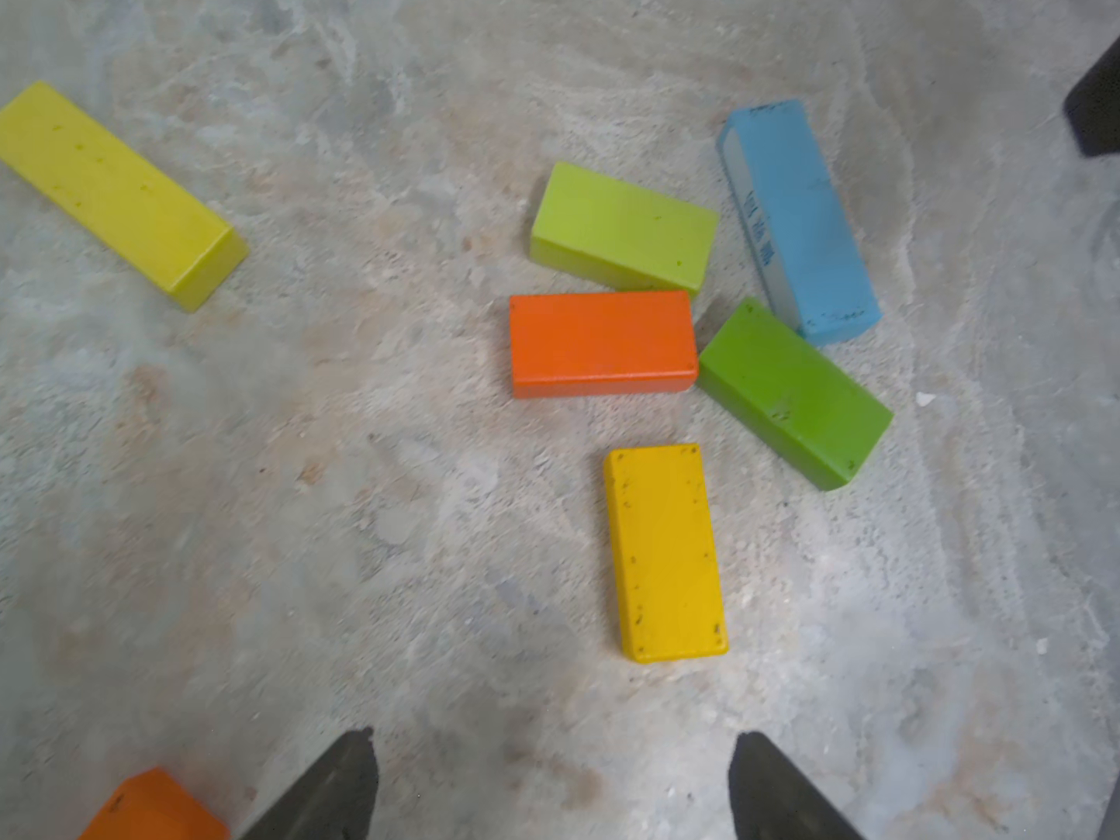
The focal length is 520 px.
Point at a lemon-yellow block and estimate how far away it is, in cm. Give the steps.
Location: (611, 229)
Endpoints: (539, 209), (707, 263)
Span in the image = √((707 - 539)² + (263 - 209)²) = 176 px
True span ≈ 5.8 cm
Distance from the camera = focal length × true span / span in the image = 520 × 5.8 / 176 = 17.1 cm
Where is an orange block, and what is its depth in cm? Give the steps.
Location: (590, 343)
Endpoints: (511, 347), (694, 340)
Span in the image = √((694 - 511)² + (347 - 340)²) = 183 px
True span ≈ 5.8 cm
Distance from the camera = focal length × true span / span in the image = 520 × 5.8 / 183 = 16.5 cm
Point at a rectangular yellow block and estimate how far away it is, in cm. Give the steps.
Location: (43, 136)
Endpoints: (8, 105), (223, 280)
Span in the image = √((223 - 8)² + (280 - 105)²) = 277 px
True span ≈ 8.9 cm
Distance from the camera = focal length × true span / span in the image = 520 × 8.9 / 277 = 16.7 cm
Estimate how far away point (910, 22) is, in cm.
21.9
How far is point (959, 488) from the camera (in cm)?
17.4
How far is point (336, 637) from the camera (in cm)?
15.1
